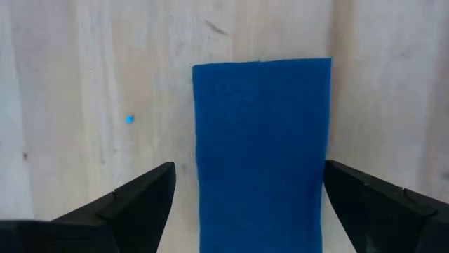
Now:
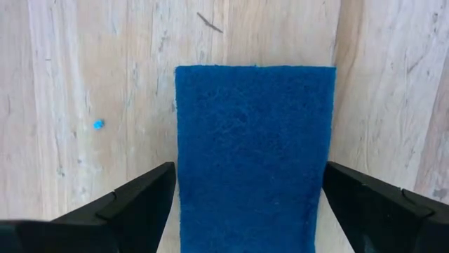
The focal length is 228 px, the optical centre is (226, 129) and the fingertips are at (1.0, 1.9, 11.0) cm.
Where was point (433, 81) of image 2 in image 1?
[429, 65]
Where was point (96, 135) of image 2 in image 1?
[128, 128]
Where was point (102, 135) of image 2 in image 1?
[133, 128]
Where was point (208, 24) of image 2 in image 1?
[214, 29]
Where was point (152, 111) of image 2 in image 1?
[173, 106]
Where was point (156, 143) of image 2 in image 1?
[177, 134]
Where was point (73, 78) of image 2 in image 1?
[109, 82]
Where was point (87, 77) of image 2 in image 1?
[120, 81]
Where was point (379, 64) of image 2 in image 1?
[373, 50]
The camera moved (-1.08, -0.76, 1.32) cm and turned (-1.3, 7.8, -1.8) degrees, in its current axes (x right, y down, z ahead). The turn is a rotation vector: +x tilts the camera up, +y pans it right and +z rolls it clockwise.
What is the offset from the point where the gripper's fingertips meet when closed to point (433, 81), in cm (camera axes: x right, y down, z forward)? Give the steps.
Same point in image 1: (429, 65)
Lens distortion: small
With the camera's turn undone = (429, 65) rotated by (1.3, -7.8, 1.8) degrees = (382, 72)
Shift in x = 382 - 433 = -51 px
Pixels from centre = 382 - 226 = 156 px
Depth = (focal length · move right - pixels from centre · move ahead) / shift = (228 · (-1.08) - 156 · 1.32) / (-51) = (-246.24 - 205.92) / (-51) = -452.16 / (-51) = 8.9 cm
Right of the camera ≈ 8.2 cm
Down from the camera ≈ -1.9 cm
From the fingertips = (right, down, depth) - fingertips = (8.2, -1.9, 8.9) - (1.0, 1.9, 11.0) = (7.2, -3.8, -2.1) cm
Between the fingers? no
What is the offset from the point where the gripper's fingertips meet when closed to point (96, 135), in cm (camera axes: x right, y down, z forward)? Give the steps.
Same point in image 1: (128, 128)
Lens distortion: small
With the camera's turn undone = (128, 128) rotated by (1.3, -7.8, 1.8) degrees = (89, 119)
Shift in y = 119 - 135 = -16 px
Pixels from centre = 119 - 129 = -10 px
Depth = (focal length · move down - pixels from centre · move ahead) / shift = (228 · (-0.76) - (-10) · 1.32) / (-16) = (-173.28 - (-13.2)) / (-16) = -160.08 / (-16) = 10.0 cm
Right of the camera = (x - centre x) · depth / focal length = (96 - 226) · 10.0 / 228 = -5.7 cm
Down from the camera = (y - centre y) · depth / focal length = (135 - 129) · 10.0 / 228 = 0.3 cm
From the fingertips = (right, down, depth) - fingertips = (-5.7, 0.3, 10.0) - (1.0, 1.9, 11.0) = (-6.7, -1.6, -1.0) cm
Between the fingers? no
